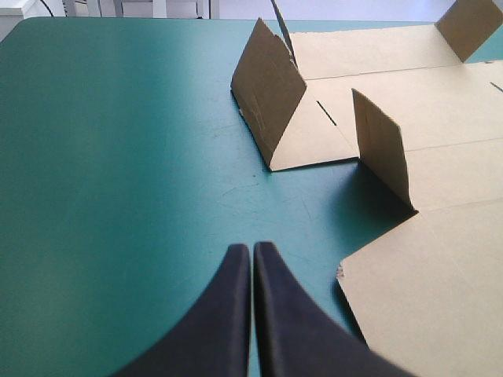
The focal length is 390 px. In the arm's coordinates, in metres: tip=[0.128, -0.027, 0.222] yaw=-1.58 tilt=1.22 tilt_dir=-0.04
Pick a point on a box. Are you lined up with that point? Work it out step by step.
Box: pixel (448, 259)
Spot straight below the gripper: below the image
Error right in the image: about 0.178 m
Error up in the image: about 0.124 m
Image right, in the arm's axes = (cos(yaw), sin(yaw)) = (cos(-1.58), sin(-1.58)) = (-0.009, -1.000)
Image up, in the arm's axes = (-sin(yaw), cos(yaw)) = (1.000, -0.009)
Move = error right * image right + error up * image up = 0.178 * (-0.009, -1.000) + 0.124 * (1.000, -0.009) = (0.122, -0.179) m
Target = tip + move = (0.128, -0.027) + (0.122, -0.179) = (0.250, -0.206) m
Length of the move = sqrt(0.122^2 + (-0.179)^2) = 0.217 m
Lined up (within 0.02 m)? 0.217 >= 0.02, so no
